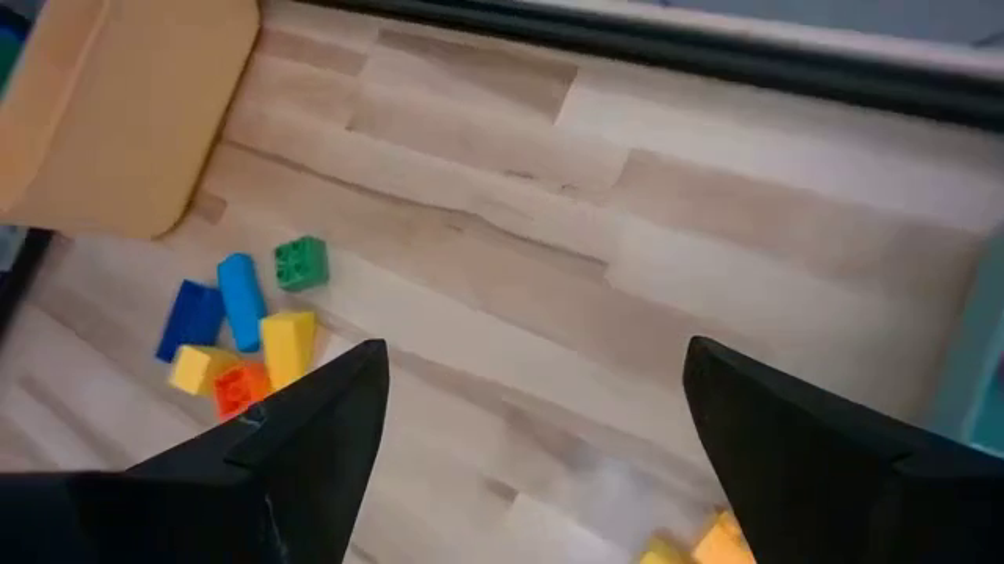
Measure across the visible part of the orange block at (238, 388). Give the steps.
True span ≈ 3.8 cm
Opposite edges: (216, 400), (267, 374)
Span in pixels = √((267 − 216)² + (400 − 374)²) = 57 px
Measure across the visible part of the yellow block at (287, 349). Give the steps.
True span ≈ 3.3 cm
Opposite edges: (265, 353), (312, 346)
Span in pixels = √((312 − 265)² + (353 − 346)²) = 48 px
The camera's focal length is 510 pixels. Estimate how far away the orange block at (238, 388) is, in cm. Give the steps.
Depth = focal length × true span ÷ span in pixels = 510 × 3.8 ÷ 57 = 34.0 cm
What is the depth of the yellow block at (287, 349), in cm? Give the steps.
Depth = focal length × true span ÷ span in pixels = 510 × 3.3 ÷ 48 = 35.1 cm
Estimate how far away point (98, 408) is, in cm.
43.3
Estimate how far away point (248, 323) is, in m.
0.375
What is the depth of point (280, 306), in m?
0.387
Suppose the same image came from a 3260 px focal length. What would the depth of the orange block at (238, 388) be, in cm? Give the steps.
Depth = focal length × true span ÷ span in pixels = 3260 × 3.8 ÷ 57 = 217.3 cm
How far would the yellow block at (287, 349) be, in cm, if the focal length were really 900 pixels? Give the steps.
Depth = focal length × true span ÷ span in pixels = 900 × 3.3 ÷ 48 = 61.9 cm
